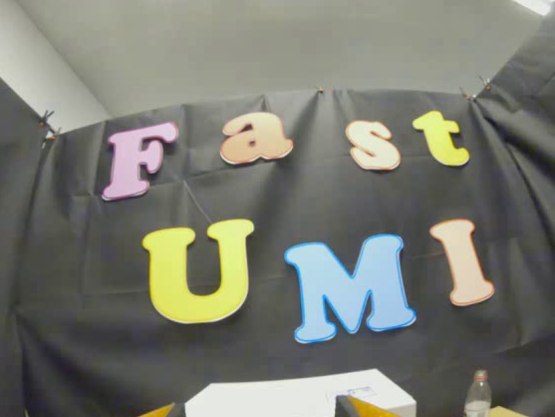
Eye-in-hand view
<question>How far does the surface at column 312, row 314 lie from the point of view of this shot? Report lengths in meters.</question>
<answer>0.88 m</answer>
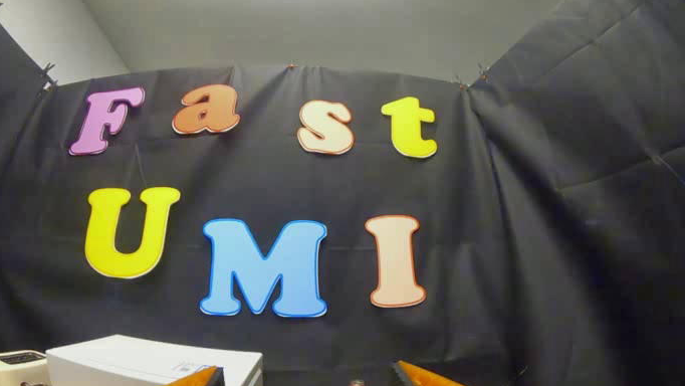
<question>How far does the microwave near column 139, row 379 lie from the point of view of this shot? Report lengths in meters.</question>
<answer>0.36 m</answer>
